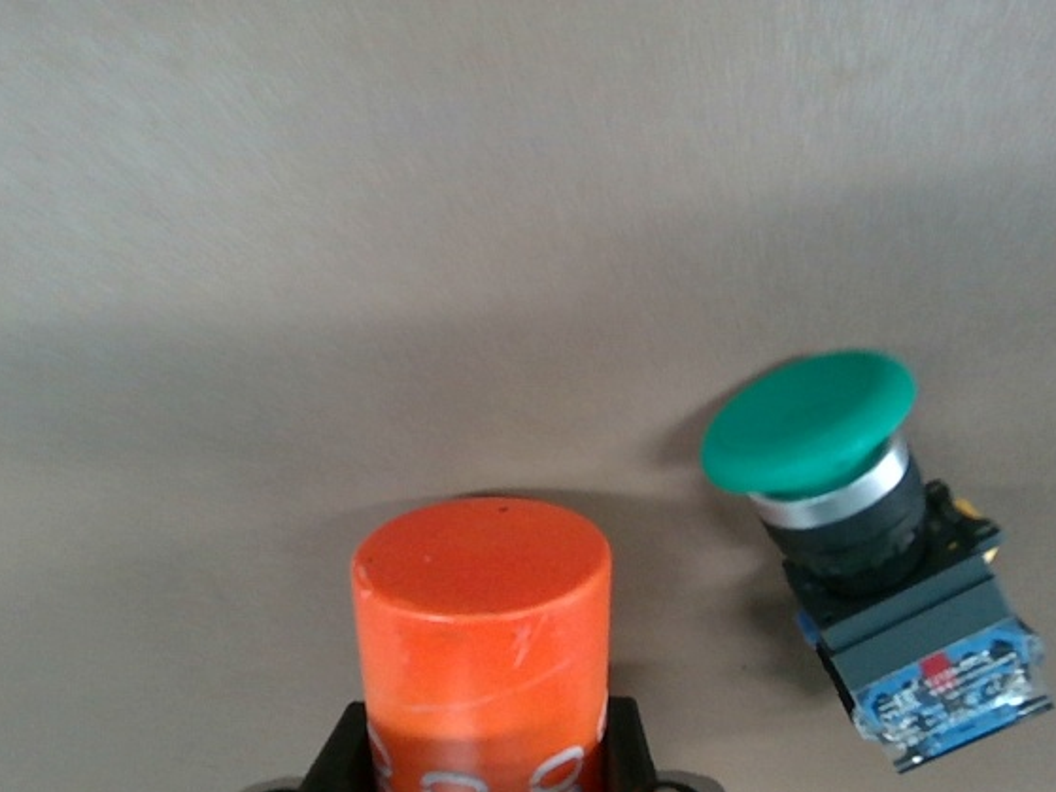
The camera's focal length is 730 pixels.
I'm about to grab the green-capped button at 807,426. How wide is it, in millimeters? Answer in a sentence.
The green-capped button at 807,426 has a width of 39 mm.
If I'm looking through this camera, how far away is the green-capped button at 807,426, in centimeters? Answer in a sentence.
The camera is separated from the green-capped button at 807,426 by 13.0 cm.
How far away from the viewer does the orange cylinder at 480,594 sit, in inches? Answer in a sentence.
Along the camera's viewing axis, the orange cylinder at 480,594 is 4.8 in out.
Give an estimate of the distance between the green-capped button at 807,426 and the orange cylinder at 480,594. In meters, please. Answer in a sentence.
distance from the green-capped button at 807,426 to the orange cylinder at 480,594 is roughly 0.064 m
